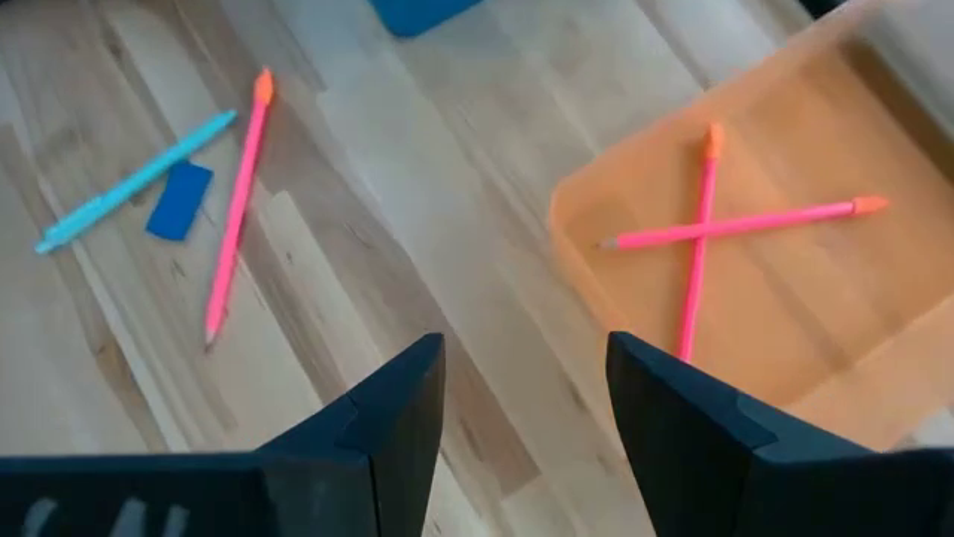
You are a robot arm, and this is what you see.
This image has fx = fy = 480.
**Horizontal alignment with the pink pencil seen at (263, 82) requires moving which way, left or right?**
Left.

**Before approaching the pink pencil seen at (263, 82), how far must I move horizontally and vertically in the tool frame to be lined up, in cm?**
Left by 15.8 cm and up by 6.0 cm.

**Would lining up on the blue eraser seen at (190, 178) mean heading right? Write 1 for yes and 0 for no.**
0

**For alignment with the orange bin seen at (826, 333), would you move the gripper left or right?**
Right.

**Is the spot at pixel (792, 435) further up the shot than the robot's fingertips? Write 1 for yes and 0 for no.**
0.

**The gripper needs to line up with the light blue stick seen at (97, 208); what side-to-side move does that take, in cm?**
Left by 25.6 cm.

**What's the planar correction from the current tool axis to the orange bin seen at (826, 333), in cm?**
Right by 19.7 cm and down by 8.4 cm.

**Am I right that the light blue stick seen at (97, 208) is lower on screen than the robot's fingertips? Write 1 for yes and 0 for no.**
0.

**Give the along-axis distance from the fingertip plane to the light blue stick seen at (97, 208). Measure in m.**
Approximately 0.198 m.

